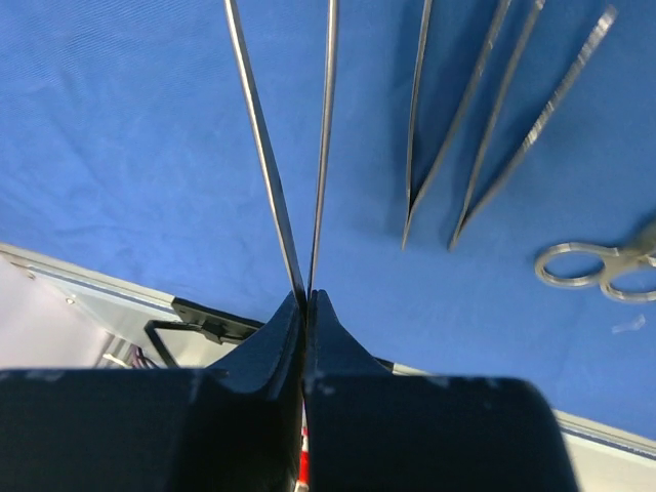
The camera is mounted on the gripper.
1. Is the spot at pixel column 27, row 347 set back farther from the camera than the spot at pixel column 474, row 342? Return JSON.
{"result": true}
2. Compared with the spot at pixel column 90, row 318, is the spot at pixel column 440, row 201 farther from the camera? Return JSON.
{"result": false}
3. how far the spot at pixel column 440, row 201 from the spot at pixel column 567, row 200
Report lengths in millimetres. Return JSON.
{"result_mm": 42}
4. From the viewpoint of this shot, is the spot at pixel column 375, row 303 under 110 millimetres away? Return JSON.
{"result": false}
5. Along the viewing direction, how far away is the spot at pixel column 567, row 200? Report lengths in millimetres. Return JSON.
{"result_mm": 134}
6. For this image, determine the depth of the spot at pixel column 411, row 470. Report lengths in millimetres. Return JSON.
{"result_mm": 28}
